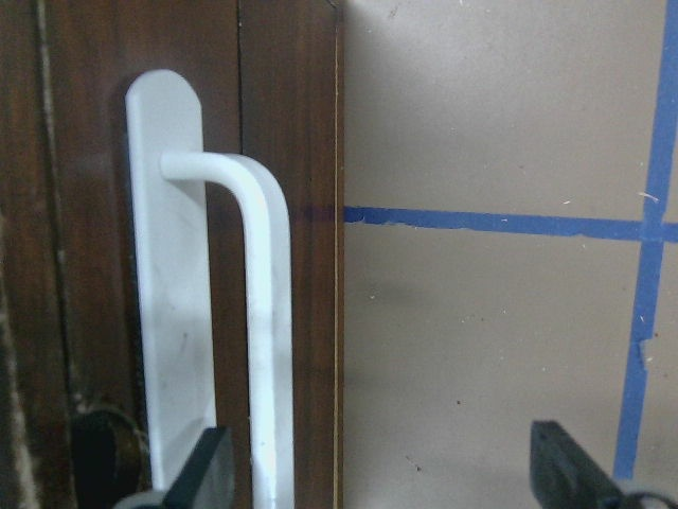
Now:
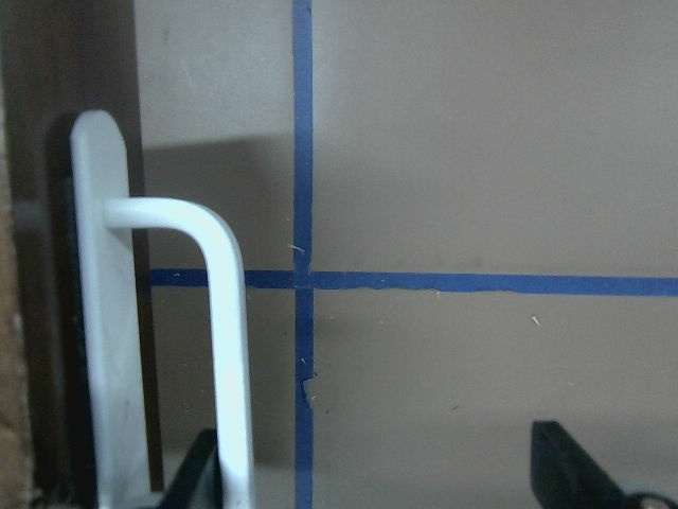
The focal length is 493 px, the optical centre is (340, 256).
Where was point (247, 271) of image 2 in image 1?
[585, 220]
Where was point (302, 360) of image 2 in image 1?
[640, 318]
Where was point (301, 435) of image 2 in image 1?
[630, 396]
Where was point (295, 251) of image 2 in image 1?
[646, 200]
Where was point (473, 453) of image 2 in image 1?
out of view
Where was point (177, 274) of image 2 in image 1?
[505, 219]
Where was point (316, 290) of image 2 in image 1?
[667, 243]
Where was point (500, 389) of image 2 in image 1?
out of view
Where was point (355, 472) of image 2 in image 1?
out of view
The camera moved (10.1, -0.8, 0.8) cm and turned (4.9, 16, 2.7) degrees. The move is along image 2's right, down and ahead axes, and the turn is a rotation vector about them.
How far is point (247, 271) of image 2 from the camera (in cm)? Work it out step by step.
In image 1: (585, 220)
Lens distortion: small
Corrected for the turn = (585, 220) rotated by (-4.9, -16, -2.7) degrees = (429, 256)
Disparity in x = 429 - 247 = 182 px
Pixels from centre = 429 - 340 = 89 px
Depth = (focal length × move right - pixels from centre × move ahead) / disparity = (493 × 10.1 - 89 × 0.8) / 182 = (4979.3 - 71.2) / 182 = 4908.1 / 182 = 27.0 cm
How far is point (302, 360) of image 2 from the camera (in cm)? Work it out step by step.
In image 1: (640, 318)
Lens distortion: small
Corrected for the turn = (640, 318) rotated by (-4.9, -16, -2.7) degrees = (481, 342)
Disparity in x = 481 - 302 = 179 px
Pixels from centre = 481 - 340 = 141 px
Depth = (focal length × move right - pixels from centre × move ahead) / disparity = (493 × 10.1 - 141 × 0.8) / 179 = (4979.3 - 112.8) / 179 = 4866.5 / 179 = 27.2 cm
